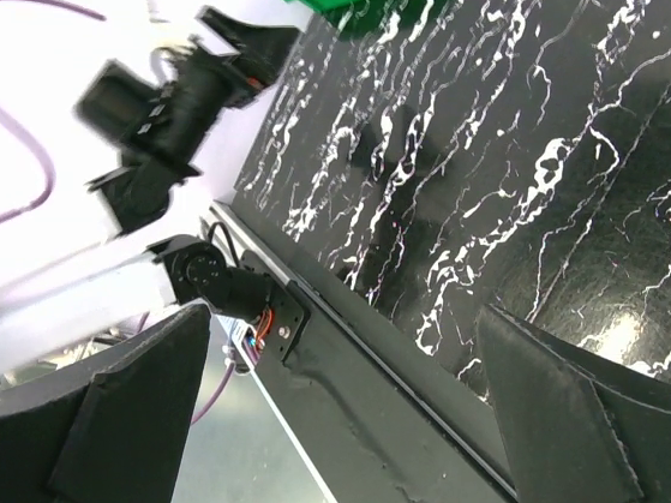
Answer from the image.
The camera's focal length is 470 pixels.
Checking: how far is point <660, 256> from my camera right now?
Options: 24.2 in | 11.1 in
11.1 in

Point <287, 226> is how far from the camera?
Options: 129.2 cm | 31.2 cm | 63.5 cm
63.5 cm

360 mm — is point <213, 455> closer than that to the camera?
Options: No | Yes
No

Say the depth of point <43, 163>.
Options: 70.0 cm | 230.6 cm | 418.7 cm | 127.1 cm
70.0 cm

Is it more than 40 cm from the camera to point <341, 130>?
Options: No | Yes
Yes

